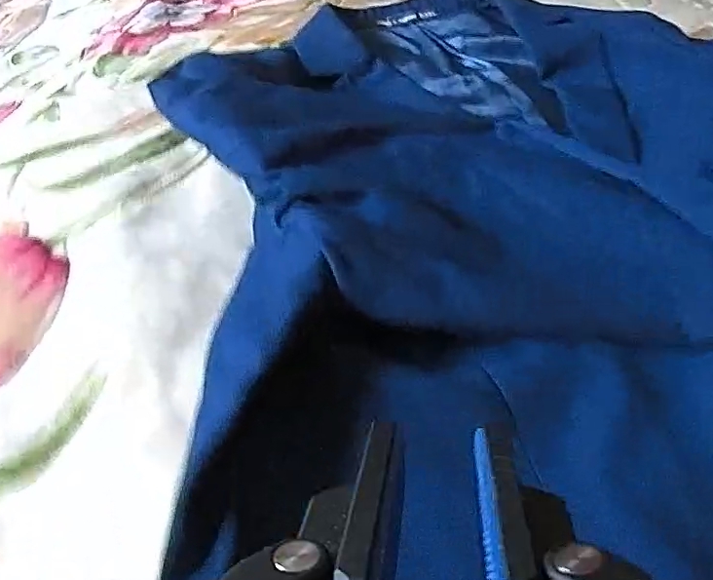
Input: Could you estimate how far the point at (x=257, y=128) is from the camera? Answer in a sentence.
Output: From where the picture was taken, the point at (x=257, y=128) is about 12 in away.
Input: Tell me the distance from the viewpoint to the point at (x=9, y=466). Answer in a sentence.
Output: Looking through the camera, the point at (x=9, y=466) is about 9 in away.
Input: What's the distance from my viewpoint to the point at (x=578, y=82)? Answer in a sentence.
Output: Looking through the camera, the point at (x=578, y=82) is about 15 in away.
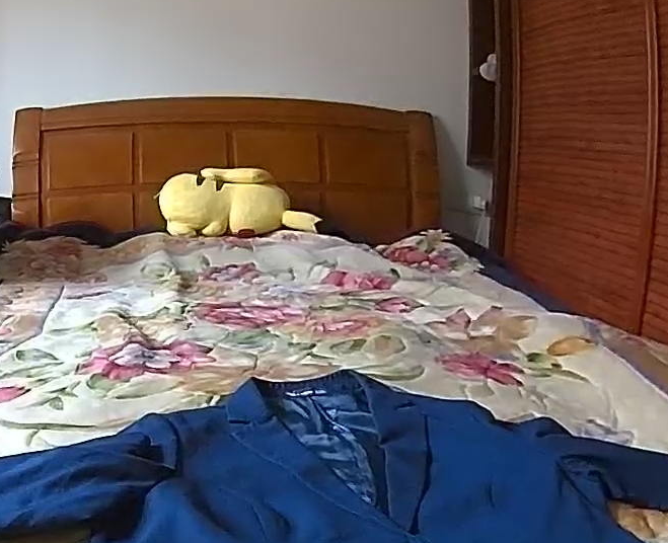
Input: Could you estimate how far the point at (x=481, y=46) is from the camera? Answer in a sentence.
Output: From where the picture was taken, the point at (x=481, y=46) is about 85 in away.
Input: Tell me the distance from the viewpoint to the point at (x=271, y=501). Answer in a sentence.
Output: Looking through the camera, the point at (x=271, y=501) is about 20 in away.
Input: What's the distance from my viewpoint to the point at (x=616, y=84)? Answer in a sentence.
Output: Looking through the camera, the point at (x=616, y=84) is about 53 in away.
